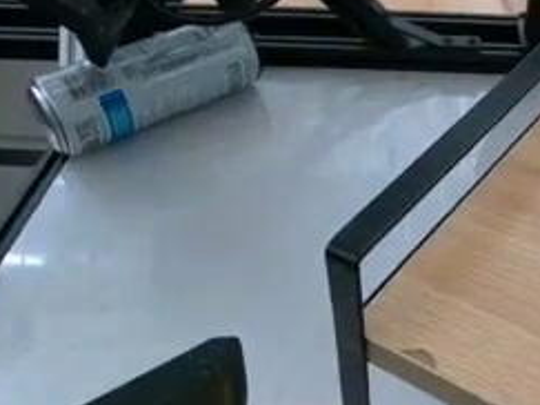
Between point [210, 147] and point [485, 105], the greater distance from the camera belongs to point [210, 147].
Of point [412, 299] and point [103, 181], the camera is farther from point [103, 181].
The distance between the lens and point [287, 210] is 0.485 meters.
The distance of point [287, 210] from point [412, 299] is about 0.271 meters.
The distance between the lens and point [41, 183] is 0.537 meters.
